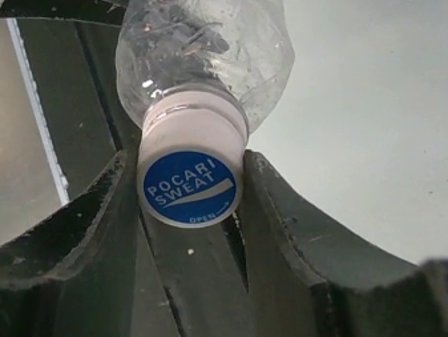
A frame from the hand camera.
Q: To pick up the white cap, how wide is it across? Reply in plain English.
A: Looks like 2.7 cm.
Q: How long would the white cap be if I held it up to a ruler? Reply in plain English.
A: close to 3.9 cm
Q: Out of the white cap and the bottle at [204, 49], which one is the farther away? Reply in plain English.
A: Probably the bottle.
